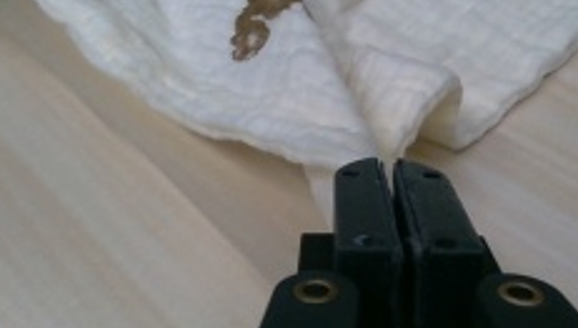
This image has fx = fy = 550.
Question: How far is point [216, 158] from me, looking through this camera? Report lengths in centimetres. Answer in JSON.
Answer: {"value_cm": 19.1}

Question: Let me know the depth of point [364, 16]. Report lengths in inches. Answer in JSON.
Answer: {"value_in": 8.7}

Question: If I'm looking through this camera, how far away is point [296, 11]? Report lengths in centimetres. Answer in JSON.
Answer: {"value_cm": 18.8}

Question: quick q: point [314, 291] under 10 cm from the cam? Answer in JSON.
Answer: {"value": true}

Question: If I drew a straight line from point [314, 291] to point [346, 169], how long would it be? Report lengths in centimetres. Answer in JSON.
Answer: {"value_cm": 3.4}

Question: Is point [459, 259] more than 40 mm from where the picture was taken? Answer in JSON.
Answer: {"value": true}

